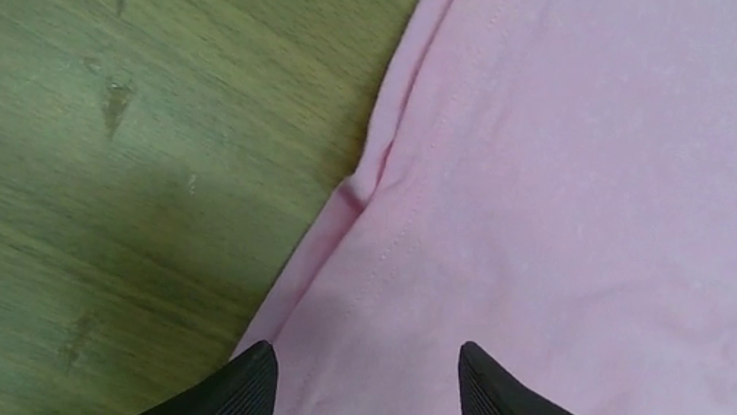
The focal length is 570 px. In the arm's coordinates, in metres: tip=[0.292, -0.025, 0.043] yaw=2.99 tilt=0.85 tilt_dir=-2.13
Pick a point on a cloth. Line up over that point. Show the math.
Cloth: pixel (598, 185)
Going straight down, the gripper lands at: (328, 336)
Offset right in the image ≈ 0.106 m
Offset up in the image ≈ 0.049 m
Image right, in the arm's axes = (cos(yaw), sin(yaw)) = (cos(2.99), sin(2.99)) = (-0.989, 0.151)
Image up, in the arm's axes = (-sin(yaw), cos(yaw)) = (-0.151, -0.989)
Move = offset right × image right + offset up × image up = 0.106 × (-0.989, 0.151) + 0.049 × (-0.151, -0.989) = (-0.112, -0.032) m
New position = tip + move = (0.292, -0.025) + (-0.112, -0.032) = (0.180, -0.057) m
Length of the move = √((-0.112)² + (-0.032)²) = 0.116 m
Already lined up (within 0.02 m)? 0.116 ≥ 0.02, so no
